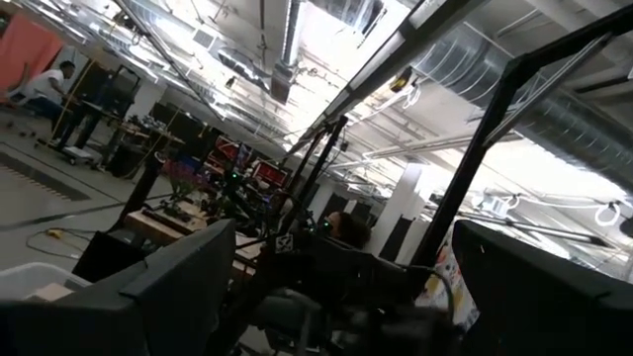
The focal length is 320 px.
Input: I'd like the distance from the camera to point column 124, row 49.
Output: Estimated at 519.5 cm.
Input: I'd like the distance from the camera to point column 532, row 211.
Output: Estimated at 451.3 cm.
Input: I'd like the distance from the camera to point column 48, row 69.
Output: Estimated at 498.5 cm.
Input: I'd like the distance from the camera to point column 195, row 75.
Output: Estimated at 540.4 cm.
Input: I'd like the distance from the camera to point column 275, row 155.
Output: Estimated at 546.3 cm.
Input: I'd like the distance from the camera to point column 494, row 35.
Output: Estimated at 233.9 cm.
